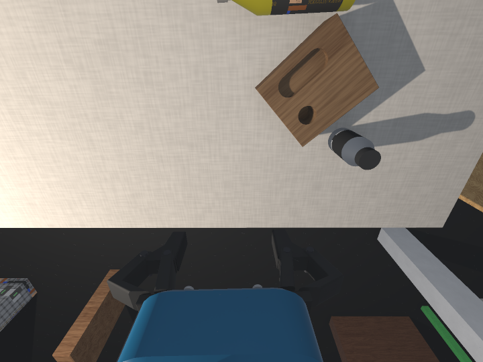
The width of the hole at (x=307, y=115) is 0.028 m.
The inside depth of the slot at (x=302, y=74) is 0.010 m.
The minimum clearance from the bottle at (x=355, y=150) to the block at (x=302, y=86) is 0.034 m.
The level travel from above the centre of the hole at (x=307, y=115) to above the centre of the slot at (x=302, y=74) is 0.058 m.
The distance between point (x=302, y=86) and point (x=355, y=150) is 0.122 m.
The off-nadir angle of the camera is 27°.
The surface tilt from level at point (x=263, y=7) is 61°.
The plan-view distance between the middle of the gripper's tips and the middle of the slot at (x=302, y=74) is 0.145 m.
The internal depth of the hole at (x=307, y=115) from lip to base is 0.046 m.
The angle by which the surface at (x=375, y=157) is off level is 0°.
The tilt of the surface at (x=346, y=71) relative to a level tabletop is 0°.
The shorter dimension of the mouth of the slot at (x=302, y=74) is 0.030 m.
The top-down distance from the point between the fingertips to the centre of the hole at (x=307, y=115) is 0.121 m.
